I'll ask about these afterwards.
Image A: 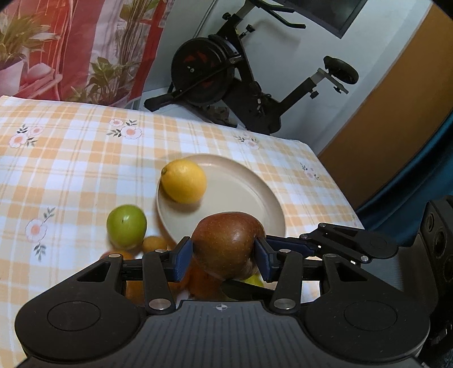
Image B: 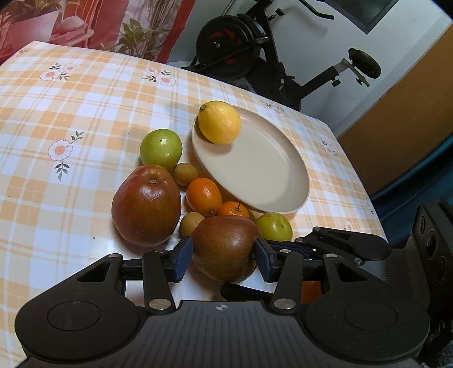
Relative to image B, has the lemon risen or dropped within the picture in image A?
dropped
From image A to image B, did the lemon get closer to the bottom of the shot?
no
